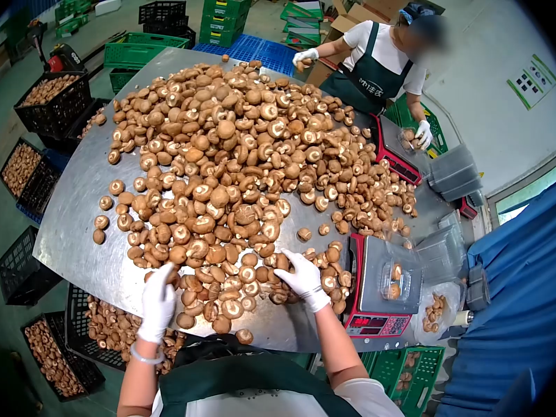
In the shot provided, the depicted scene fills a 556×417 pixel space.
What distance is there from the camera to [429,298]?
64.8cm

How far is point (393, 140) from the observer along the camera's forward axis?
33.95 inches

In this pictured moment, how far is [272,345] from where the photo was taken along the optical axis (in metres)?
0.490

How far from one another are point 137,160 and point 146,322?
47.4cm

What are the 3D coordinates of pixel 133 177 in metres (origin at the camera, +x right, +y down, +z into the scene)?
(-0.432, -0.097, 0.533)

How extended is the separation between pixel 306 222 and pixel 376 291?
30.2 cm

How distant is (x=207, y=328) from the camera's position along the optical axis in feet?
1.511

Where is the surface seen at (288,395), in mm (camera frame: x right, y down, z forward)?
(18, 231, 190)

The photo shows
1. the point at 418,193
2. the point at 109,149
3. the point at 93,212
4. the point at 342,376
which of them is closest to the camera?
the point at 342,376

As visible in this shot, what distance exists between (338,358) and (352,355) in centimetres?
3.3

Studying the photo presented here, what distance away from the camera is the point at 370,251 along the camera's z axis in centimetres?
57.4

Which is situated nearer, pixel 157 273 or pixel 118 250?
pixel 157 273

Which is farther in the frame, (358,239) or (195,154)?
(358,239)

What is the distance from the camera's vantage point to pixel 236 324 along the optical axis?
49.0cm

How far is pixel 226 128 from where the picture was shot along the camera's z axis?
0.519 metres

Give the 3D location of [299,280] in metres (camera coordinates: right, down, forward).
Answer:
(0.048, 0.159, 0.453)

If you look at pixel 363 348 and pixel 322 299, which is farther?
pixel 363 348

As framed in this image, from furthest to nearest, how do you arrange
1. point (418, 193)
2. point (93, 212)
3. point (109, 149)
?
1. point (418, 193)
2. point (109, 149)
3. point (93, 212)

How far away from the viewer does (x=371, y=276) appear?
1.795ft

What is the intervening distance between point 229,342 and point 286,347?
0.618 feet

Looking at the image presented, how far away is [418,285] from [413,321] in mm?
220

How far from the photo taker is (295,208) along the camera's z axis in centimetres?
66.7

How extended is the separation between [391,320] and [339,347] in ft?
1.077
